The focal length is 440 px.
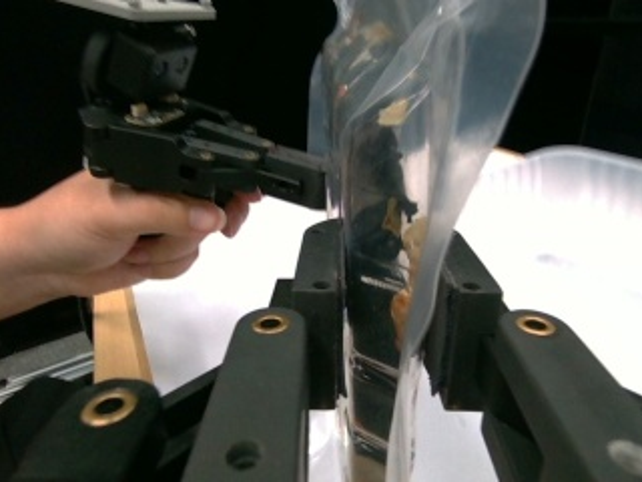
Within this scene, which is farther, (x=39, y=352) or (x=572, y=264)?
(x=39, y=352)

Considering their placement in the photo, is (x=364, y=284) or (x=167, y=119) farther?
(x=167, y=119)

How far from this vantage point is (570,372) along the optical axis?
0.204 ft

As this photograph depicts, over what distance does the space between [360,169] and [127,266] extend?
0.227 m

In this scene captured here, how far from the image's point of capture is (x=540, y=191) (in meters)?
0.348

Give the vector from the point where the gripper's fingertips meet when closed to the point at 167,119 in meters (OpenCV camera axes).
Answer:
(-0.092, -0.069, 0.114)

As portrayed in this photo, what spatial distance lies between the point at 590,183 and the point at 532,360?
1.074 feet

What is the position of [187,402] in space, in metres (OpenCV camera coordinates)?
(-0.022, 0.026, 0.072)

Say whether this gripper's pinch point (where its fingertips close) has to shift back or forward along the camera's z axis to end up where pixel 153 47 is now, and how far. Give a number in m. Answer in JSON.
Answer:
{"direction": "forward", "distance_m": 0.104}

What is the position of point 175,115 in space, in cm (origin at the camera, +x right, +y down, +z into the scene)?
(-7.7, -6.6, 23.4)

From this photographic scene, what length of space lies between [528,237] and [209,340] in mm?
275

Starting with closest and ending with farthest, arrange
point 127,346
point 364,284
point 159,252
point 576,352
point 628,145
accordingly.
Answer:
point 576,352, point 364,284, point 159,252, point 127,346, point 628,145

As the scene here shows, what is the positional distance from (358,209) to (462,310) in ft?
0.096

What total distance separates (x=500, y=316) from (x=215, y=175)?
0.165 meters

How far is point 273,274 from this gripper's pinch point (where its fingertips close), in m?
0.295

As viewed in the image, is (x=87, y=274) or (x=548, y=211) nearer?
(x=87, y=274)

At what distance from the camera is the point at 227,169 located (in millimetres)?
215

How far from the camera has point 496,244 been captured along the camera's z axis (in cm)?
36.9

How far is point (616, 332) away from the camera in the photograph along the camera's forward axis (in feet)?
0.916

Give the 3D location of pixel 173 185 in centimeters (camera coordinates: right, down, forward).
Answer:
(-7.2, -2.7, 21.6)

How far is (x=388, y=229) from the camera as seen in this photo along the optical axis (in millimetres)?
90

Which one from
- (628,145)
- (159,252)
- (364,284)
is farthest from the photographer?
(628,145)

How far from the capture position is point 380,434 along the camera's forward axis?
0.353ft

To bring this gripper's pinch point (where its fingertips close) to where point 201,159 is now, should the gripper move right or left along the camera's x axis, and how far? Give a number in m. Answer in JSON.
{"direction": "left", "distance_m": 0.070}

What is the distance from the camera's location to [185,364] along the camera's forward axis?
31.3 centimetres

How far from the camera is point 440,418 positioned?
244 millimetres

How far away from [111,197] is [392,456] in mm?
190
